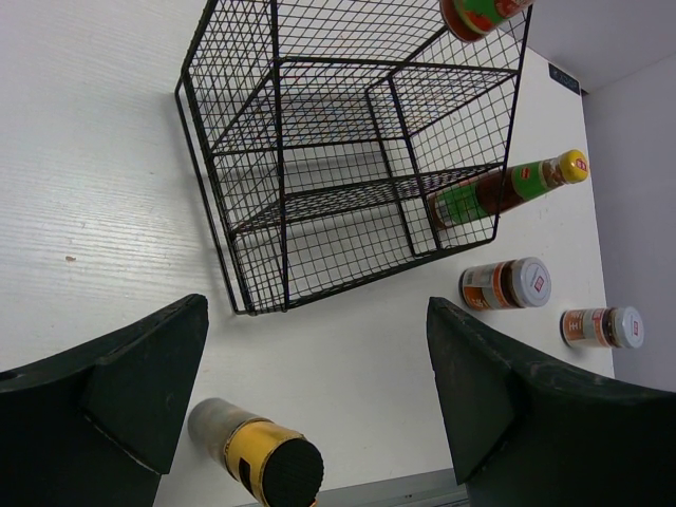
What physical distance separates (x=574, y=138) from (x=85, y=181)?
33.04 inches

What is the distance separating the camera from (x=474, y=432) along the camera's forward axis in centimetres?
9.9

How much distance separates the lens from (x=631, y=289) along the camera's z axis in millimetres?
783

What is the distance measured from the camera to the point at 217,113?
0.415 metres

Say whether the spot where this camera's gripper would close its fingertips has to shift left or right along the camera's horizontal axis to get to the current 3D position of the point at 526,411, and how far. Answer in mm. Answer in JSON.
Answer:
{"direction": "right", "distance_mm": 40}

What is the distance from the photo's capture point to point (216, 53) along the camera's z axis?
0.381m

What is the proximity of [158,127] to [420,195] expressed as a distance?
0.304 m

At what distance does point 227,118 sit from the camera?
42.1cm

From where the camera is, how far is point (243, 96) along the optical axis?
436 millimetres

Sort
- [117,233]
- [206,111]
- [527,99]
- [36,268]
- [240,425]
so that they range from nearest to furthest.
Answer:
[240,425], [36,268], [117,233], [206,111], [527,99]

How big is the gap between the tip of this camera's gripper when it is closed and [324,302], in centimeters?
30.1

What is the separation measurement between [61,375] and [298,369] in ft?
1.172

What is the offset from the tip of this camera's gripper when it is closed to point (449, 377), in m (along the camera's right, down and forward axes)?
(0.040, 0.018, -0.030)

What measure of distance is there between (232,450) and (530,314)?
53.0 cm

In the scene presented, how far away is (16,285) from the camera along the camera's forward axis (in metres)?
0.310

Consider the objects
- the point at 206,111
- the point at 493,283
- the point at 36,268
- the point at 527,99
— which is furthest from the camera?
the point at 527,99

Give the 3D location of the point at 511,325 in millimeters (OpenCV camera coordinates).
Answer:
(268, 101, 608)

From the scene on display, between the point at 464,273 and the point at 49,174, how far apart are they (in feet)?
1.588

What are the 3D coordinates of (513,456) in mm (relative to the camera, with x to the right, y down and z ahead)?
(35, 38, 78)

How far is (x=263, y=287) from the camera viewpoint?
1.358 ft

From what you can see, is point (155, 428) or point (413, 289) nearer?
point (155, 428)

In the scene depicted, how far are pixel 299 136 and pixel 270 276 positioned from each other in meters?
0.159

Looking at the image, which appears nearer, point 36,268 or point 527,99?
point 36,268

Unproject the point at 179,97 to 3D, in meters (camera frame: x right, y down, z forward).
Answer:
(-0.146, -0.154, 0.398)

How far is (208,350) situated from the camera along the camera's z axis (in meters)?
0.377

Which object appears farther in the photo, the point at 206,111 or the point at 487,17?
the point at 206,111

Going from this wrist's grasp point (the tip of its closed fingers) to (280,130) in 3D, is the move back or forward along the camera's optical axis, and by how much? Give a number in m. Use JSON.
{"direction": "forward", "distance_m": 0.105}
